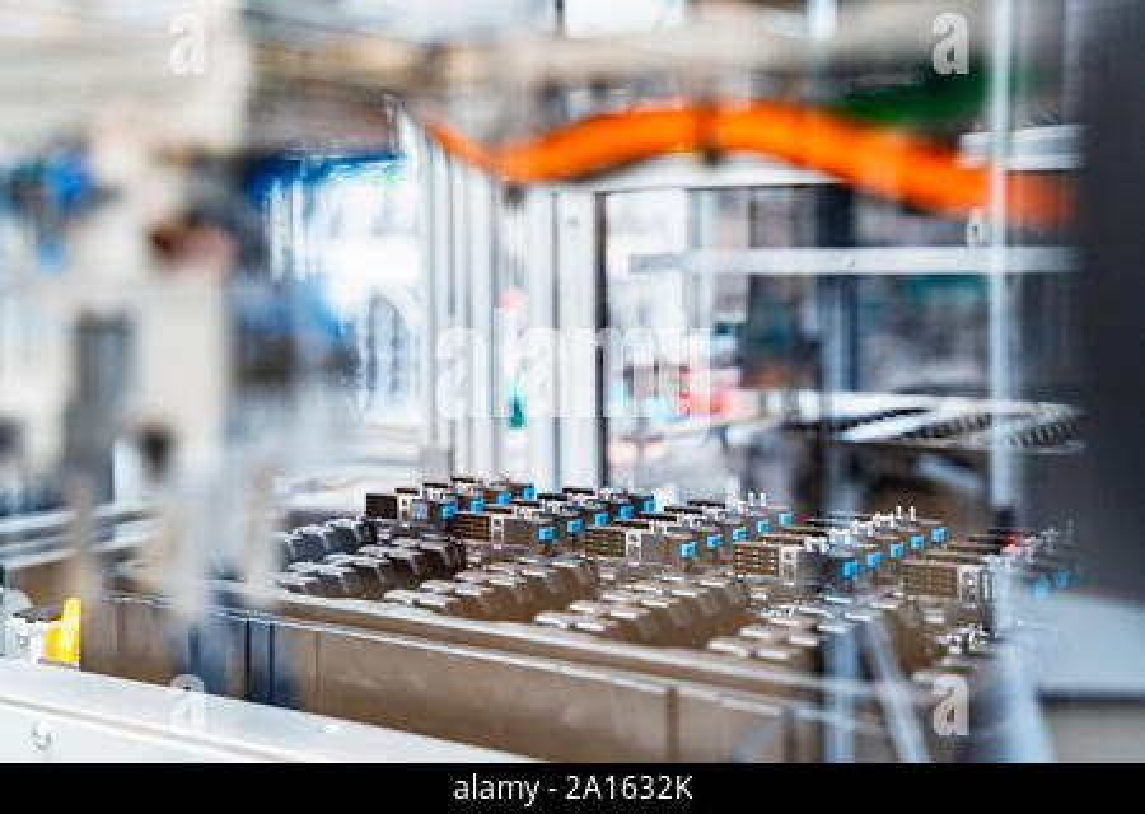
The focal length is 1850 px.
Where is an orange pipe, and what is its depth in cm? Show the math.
Location: (774, 141)
Endpoints: (428, 125), (1064, 192)
Size in pixels = √((1064 − 428)² + (192 − 125)²) = 640 px
True size ≈ 75.0 cm
Distance from the camera = focal length × true size ÷ size in pixels = 1850 × 75.0 ÷ 640 = 216.8 cm
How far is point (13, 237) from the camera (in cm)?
215.3
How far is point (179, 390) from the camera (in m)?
1.827
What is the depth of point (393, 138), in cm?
239.4
